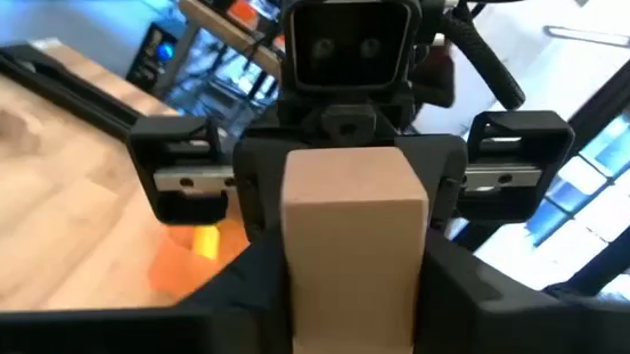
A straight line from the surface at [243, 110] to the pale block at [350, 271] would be 111.5 in long.
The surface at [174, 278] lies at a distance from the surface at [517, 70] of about 174.8 in.
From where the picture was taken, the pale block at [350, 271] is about 3.2 in away.
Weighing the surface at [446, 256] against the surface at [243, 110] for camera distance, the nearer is the surface at [446, 256].
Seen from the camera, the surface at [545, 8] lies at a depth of 147.9 in.
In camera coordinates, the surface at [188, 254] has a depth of 13.8 in.
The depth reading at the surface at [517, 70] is 155.5 in.
